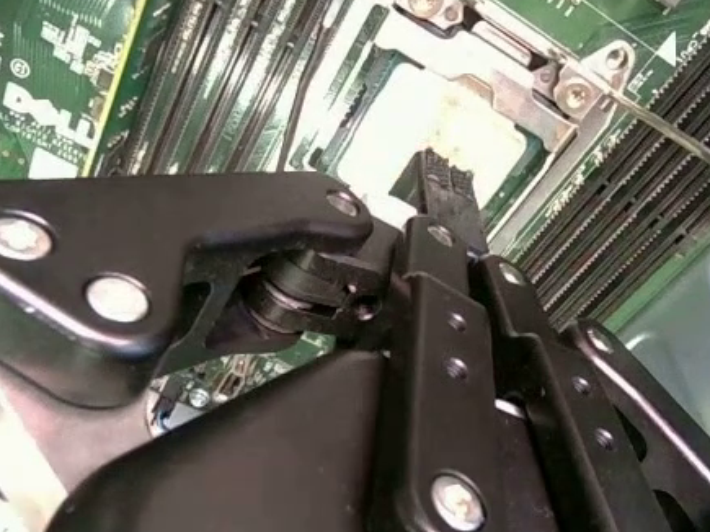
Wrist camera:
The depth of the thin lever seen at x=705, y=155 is 18 cm.
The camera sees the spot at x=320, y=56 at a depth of 18 cm.
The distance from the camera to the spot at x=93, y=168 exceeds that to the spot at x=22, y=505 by 10 cm.
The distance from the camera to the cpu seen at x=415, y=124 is 18 cm.
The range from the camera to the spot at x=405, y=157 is 19 cm.
